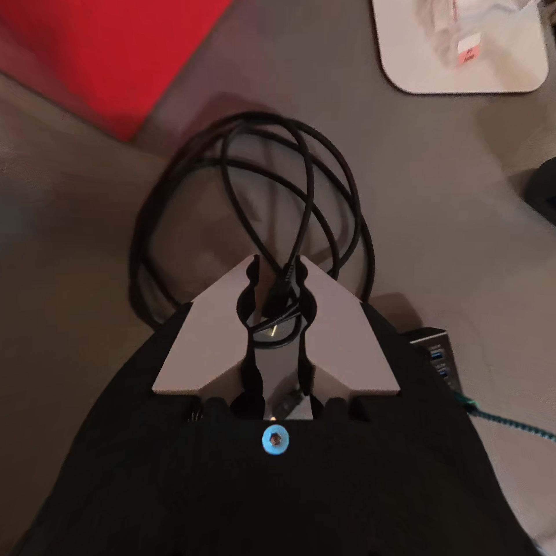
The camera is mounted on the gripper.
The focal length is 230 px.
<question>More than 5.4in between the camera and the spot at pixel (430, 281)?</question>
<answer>Yep.</answer>
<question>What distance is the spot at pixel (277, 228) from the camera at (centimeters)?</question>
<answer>Approx. 18.3cm.</answer>
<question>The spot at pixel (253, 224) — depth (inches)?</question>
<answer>Approx. 7.1in.</answer>
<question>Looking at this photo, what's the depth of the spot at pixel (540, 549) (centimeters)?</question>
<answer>Approx. 19.1cm.</answer>
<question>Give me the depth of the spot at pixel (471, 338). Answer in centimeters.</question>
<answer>Approx. 19.7cm.</answer>
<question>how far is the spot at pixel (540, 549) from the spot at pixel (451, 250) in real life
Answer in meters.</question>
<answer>Approx. 0.255m.</answer>
